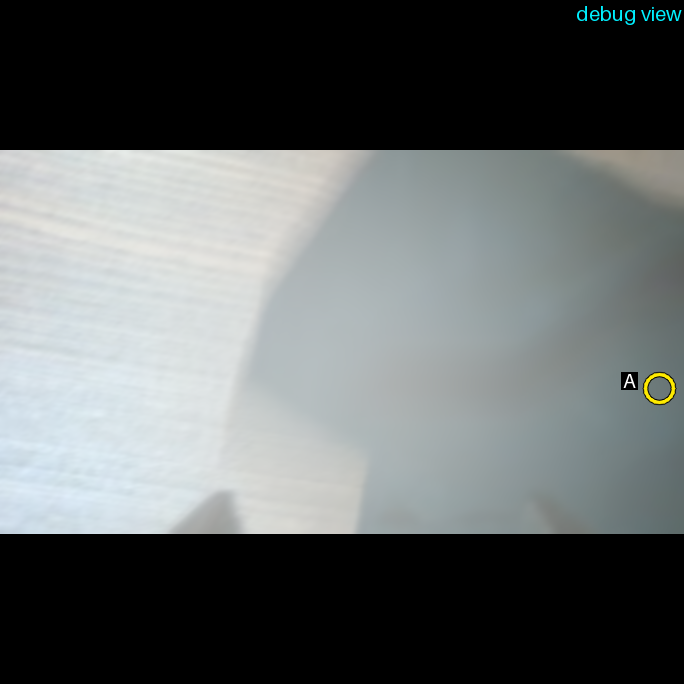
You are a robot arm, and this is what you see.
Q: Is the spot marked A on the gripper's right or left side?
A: Right
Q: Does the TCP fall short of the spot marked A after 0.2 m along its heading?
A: Nope
